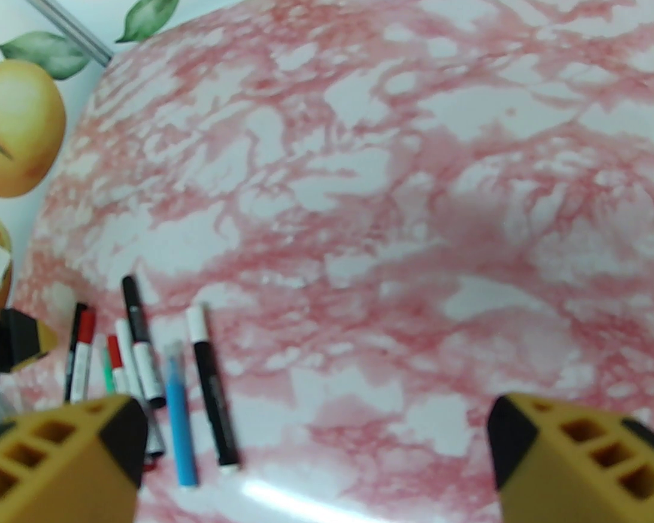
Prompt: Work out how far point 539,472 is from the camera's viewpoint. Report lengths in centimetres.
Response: 6.8 centimetres.

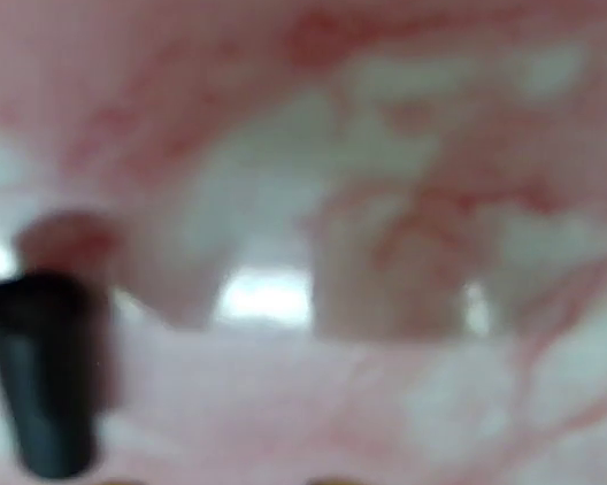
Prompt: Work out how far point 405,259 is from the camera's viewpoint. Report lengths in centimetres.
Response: 10.4 centimetres.

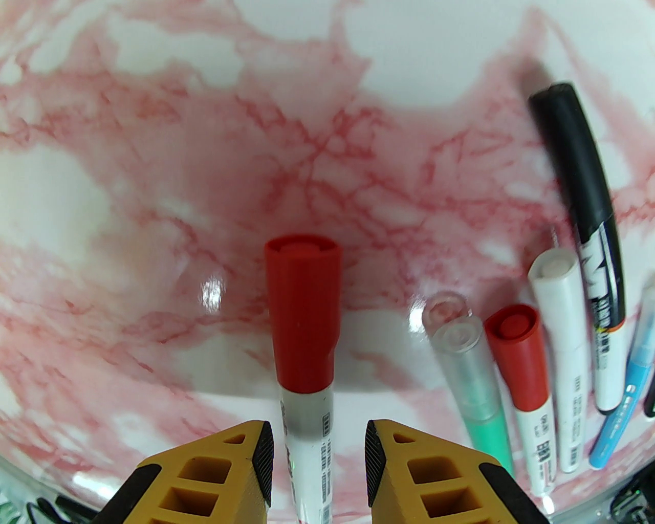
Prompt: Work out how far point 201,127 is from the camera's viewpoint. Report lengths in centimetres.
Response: 7.5 centimetres.

